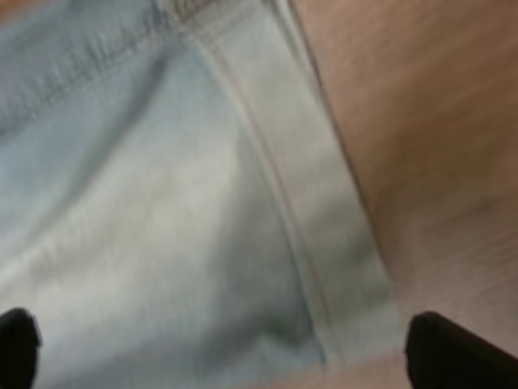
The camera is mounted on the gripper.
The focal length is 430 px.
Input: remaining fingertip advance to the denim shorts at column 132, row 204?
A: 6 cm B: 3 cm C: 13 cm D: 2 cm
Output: C
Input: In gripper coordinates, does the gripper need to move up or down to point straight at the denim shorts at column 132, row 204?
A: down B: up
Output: A
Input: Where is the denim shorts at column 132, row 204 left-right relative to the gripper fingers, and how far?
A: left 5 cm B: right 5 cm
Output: A
